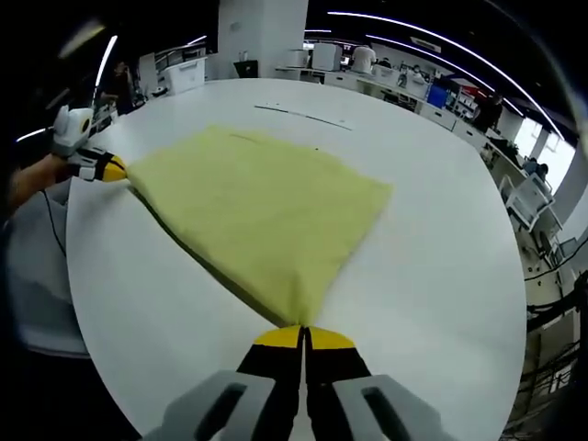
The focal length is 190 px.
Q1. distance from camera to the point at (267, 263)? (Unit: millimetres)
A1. 154 millimetres.

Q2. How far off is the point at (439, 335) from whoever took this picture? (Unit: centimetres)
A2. 12.6 centimetres.

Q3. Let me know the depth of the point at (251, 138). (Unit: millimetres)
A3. 296 millimetres.

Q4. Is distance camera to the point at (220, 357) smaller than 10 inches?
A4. Yes.

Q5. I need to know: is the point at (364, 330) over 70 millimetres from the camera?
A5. Yes.

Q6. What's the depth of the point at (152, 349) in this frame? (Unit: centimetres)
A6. 10.2 centimetres.

